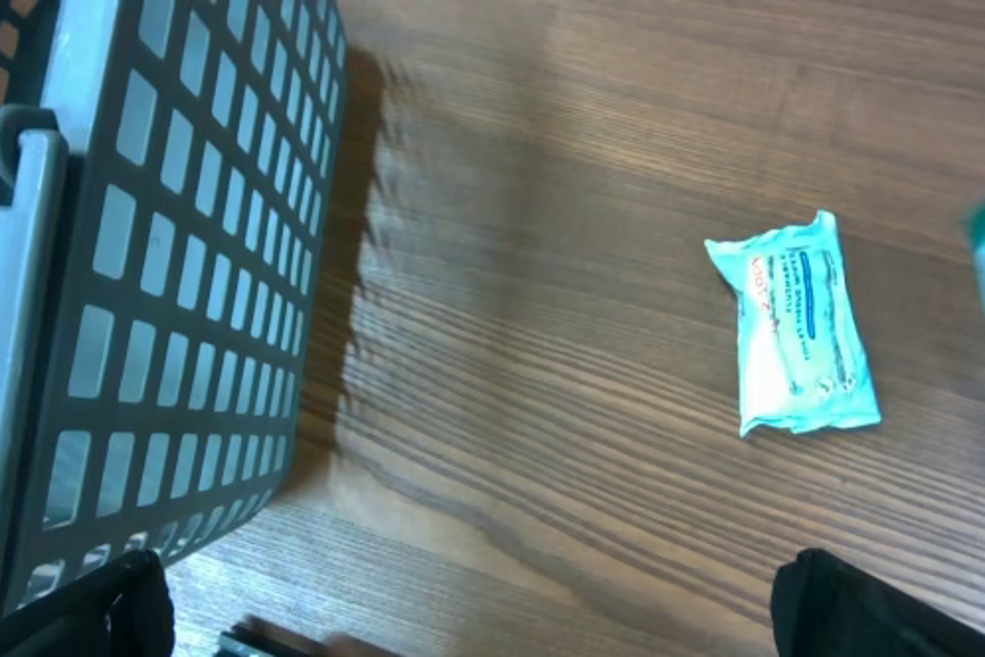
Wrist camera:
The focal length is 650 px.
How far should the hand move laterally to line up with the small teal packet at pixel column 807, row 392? Close to 18.1cm right.
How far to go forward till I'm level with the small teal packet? 23.9cm ahead.
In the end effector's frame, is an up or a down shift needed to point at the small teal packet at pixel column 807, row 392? It's down.
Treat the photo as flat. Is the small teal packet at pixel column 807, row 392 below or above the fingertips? In the photo, the small teal packet at pixel column 807, row 392 is above the fingertips.
